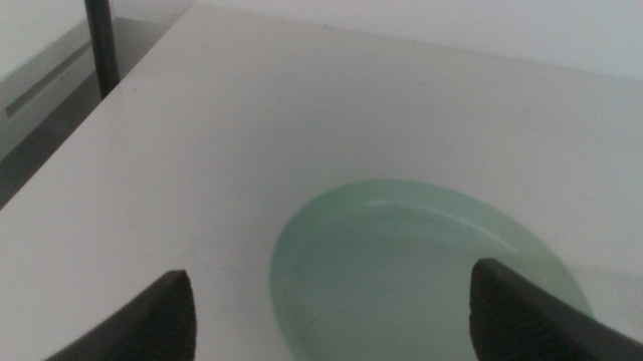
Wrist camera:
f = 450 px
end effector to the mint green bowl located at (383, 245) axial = 163 millimeters.
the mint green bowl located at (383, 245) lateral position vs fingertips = Right by 36 millimeters.
